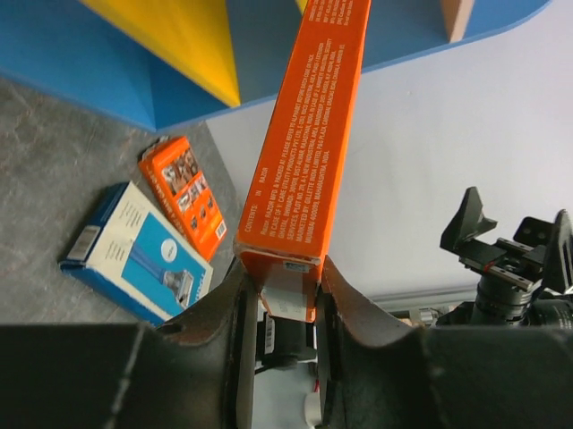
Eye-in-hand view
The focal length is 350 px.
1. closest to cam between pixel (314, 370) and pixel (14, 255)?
pixel (14, 255)
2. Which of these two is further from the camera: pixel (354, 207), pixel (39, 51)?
pixel (354, 207)
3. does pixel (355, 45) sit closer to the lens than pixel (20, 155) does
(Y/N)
Y
